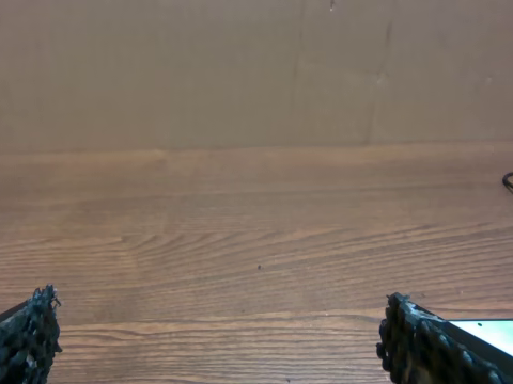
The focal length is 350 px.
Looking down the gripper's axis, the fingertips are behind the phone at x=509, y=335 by 0.125 meters.
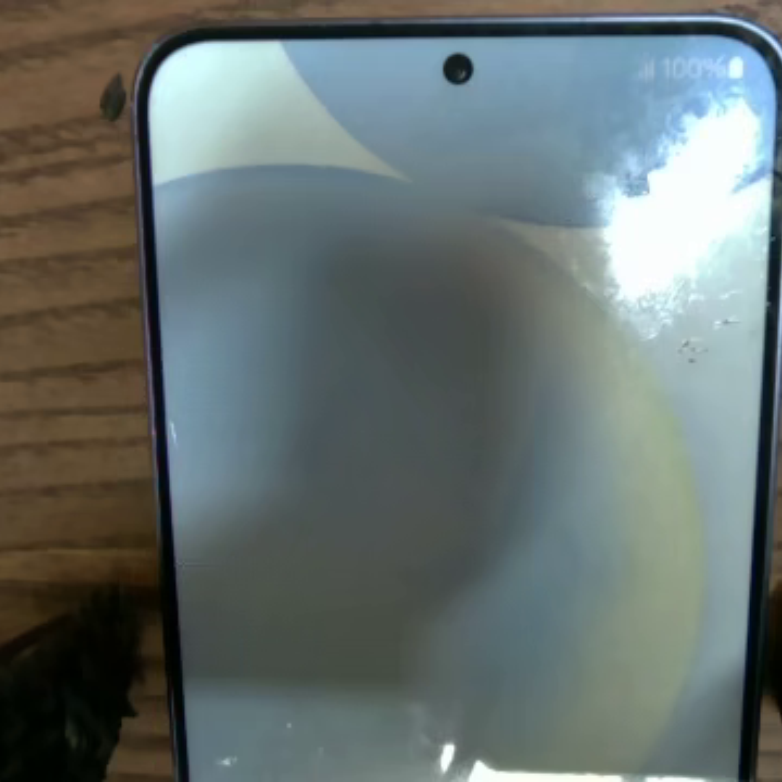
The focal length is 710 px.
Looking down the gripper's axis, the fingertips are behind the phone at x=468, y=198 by 0.015 meters.
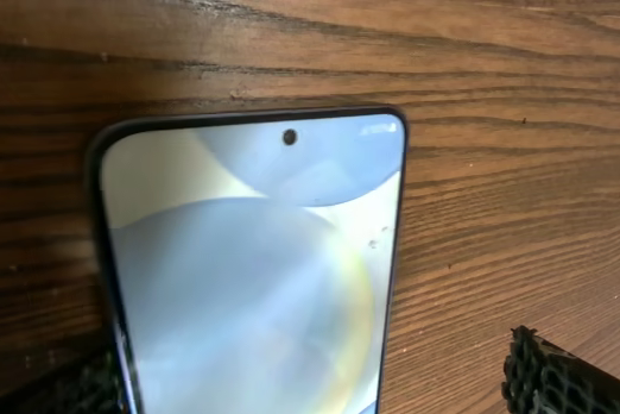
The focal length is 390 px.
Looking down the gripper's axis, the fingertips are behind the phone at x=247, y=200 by 0.014 meters.
